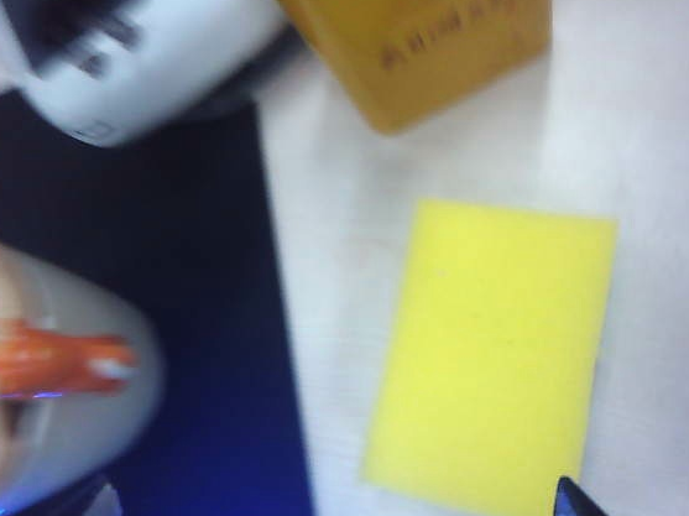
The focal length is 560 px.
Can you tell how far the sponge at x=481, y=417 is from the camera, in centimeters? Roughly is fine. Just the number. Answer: 18
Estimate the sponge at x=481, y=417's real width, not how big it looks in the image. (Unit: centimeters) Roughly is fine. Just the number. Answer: 6
